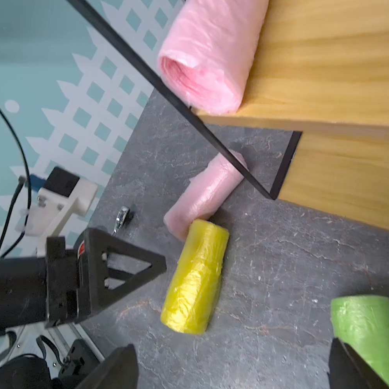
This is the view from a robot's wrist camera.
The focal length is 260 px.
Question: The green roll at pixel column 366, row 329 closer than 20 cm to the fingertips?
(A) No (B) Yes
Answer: B

